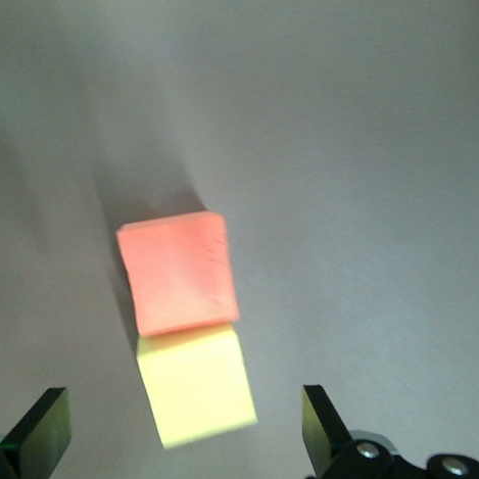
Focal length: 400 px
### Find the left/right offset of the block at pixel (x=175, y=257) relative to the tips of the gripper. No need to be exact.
Around 1cm left.

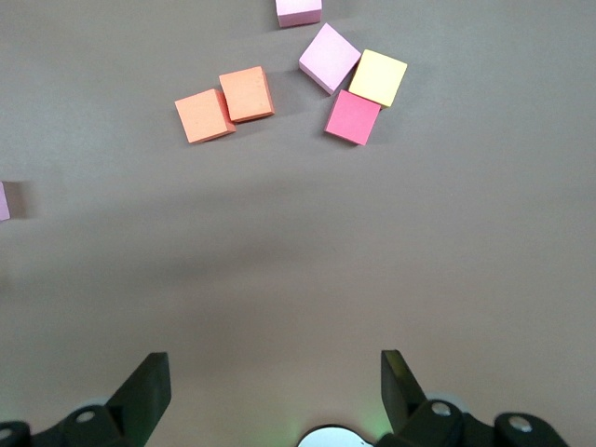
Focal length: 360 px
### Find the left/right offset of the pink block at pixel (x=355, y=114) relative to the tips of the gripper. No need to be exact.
Around 9cm right.

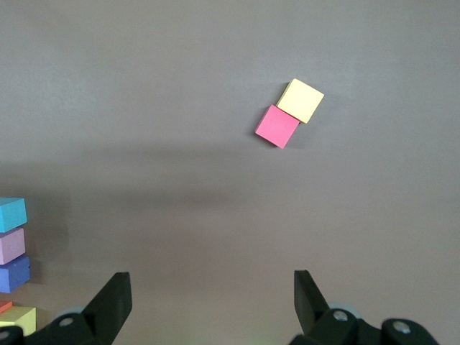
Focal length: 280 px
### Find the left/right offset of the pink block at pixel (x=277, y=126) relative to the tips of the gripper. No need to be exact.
Around 10cm right.

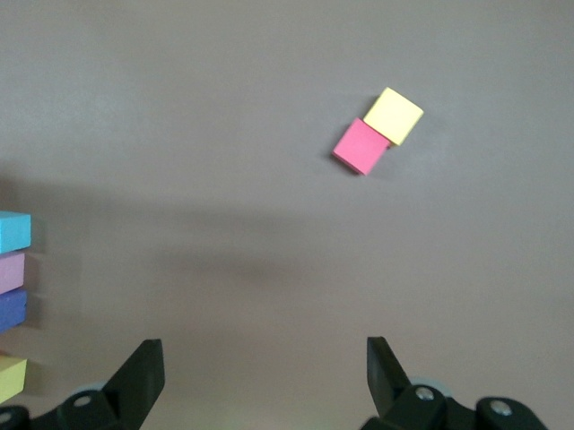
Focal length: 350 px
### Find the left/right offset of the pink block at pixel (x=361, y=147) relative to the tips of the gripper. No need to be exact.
Around 12cm right.

